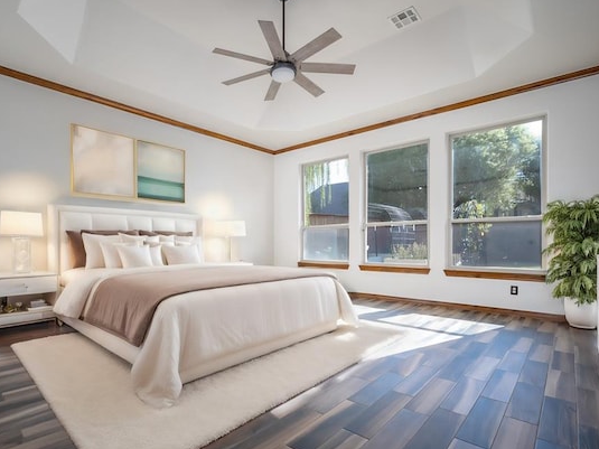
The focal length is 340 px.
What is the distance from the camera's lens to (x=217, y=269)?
3.33m

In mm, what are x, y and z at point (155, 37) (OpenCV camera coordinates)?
(-1519, -1958, 3483)

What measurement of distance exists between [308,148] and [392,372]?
180 inches

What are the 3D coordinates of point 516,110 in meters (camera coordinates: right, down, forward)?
(2.59, -1.37, 4.26)

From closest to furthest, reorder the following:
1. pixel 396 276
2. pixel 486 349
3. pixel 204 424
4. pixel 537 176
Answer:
pixel 204 424, pixel 486 349, pixel 537 176, pixel 396 276

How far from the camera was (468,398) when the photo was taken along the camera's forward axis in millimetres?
2020

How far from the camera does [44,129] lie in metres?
3.72

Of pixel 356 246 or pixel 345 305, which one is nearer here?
pixel 345 305

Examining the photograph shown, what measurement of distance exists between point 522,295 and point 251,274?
3284 mm

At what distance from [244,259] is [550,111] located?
4.69 metres

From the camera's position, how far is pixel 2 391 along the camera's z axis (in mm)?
1932

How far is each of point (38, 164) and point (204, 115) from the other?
6.97ft

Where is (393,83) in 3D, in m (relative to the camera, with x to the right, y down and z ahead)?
(1.16, -1.75, 4.31)

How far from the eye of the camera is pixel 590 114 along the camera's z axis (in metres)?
3.83

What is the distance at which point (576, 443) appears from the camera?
5.29 ft

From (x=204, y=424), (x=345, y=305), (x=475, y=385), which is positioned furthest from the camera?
(x=345, y=305)

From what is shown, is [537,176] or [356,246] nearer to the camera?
[537,176]

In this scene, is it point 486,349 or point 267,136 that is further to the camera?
point 267,136

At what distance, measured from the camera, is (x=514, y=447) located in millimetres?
1568

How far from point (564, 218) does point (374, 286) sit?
8.19ft

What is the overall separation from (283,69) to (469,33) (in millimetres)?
2052

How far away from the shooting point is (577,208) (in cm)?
361

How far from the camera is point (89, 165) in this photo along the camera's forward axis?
408 cm
